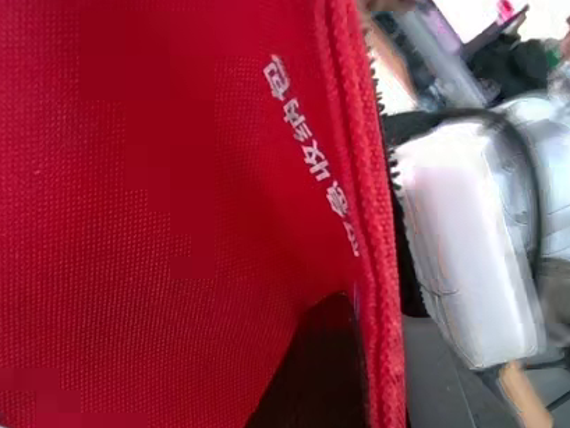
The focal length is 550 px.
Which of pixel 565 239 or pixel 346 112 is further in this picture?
pixel 565 239

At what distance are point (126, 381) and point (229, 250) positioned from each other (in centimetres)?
3.7

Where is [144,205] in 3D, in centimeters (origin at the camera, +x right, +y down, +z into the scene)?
(-2.3, -0.1, 9.2)

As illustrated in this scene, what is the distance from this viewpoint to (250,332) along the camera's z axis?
0.317ft

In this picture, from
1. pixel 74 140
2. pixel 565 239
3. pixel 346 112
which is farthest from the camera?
pixel 565 239

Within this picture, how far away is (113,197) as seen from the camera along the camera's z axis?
0.300 ft

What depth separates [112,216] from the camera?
0.093 metres

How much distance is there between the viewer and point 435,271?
0.378ft

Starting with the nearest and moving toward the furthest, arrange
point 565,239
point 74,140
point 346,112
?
1. point 346,112
2. point 74,140
3. point 565,239

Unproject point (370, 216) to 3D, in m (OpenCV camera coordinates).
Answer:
(0.010, 0.000, 0.061)

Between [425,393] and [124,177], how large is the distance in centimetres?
5.7

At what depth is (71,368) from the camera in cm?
10.6

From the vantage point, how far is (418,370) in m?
0.066

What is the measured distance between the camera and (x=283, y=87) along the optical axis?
0.072 m

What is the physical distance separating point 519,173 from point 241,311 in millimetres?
103

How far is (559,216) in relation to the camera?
16.7 cm

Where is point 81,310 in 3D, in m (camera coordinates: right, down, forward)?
(-0.037, 0.018, 0.100)

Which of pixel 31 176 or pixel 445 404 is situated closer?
pixel 445 404

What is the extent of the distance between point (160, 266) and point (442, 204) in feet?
0.185

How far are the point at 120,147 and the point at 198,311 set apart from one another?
0.031 metres

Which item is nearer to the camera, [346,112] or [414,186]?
[346,112]

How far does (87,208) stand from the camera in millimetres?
92
